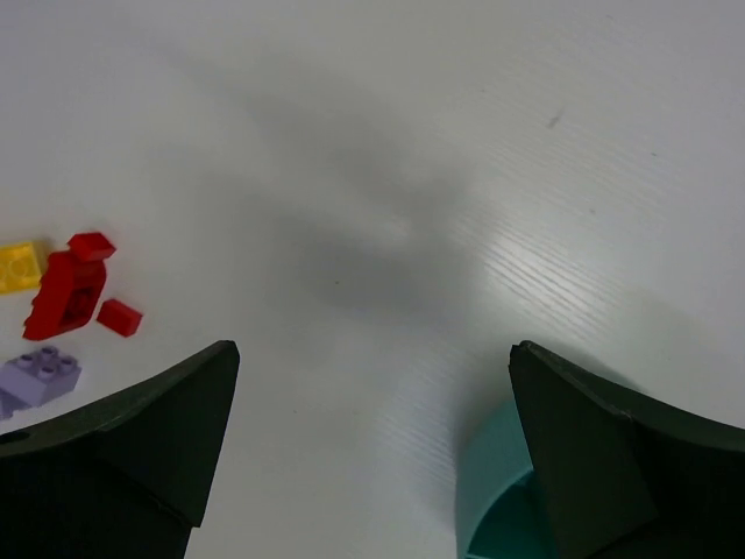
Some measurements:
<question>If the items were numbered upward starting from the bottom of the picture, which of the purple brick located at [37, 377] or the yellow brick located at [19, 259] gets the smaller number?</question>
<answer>The purple brick</answer>
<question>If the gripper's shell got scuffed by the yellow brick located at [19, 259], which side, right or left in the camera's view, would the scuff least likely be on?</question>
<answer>Right</answer>
